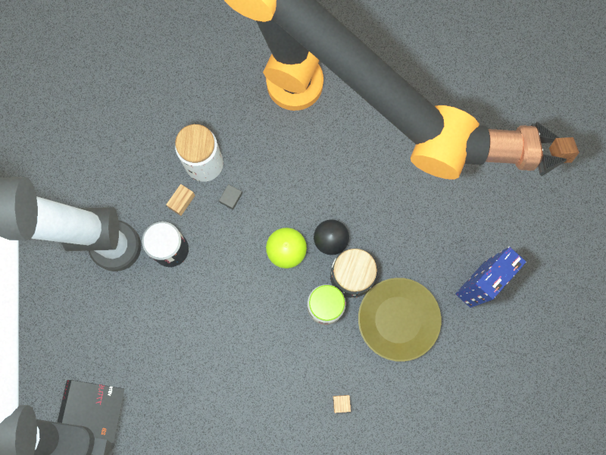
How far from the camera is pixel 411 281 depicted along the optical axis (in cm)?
147.6

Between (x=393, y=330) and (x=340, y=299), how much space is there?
15.3 cm

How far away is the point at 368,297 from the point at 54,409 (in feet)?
2.147

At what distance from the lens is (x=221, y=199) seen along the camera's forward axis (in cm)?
151.1

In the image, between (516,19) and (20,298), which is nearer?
(20,298)

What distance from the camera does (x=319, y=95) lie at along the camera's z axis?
5.126ft

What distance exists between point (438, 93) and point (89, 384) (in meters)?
0.914

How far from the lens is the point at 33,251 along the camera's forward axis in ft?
4.948

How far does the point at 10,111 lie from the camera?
1565 mm

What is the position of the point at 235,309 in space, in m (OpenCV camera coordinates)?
(-0.137, 0.164, 1.488)

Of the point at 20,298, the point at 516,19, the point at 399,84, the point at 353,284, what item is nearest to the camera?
the point at 399,84

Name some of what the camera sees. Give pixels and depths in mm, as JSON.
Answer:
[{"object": "plate", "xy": [399, 319], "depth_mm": 1481}, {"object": "block", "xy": [564, 149], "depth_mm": 1312}]

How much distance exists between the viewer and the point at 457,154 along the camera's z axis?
1.267 meters

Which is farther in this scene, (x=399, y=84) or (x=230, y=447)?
(x=230, y=447)

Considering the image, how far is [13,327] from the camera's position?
2.987 feet

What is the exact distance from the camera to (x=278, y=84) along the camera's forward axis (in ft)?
4.838

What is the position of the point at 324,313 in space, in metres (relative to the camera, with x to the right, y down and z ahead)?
(0.041, 0.162, 1.391)

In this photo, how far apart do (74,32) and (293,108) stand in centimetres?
50.8
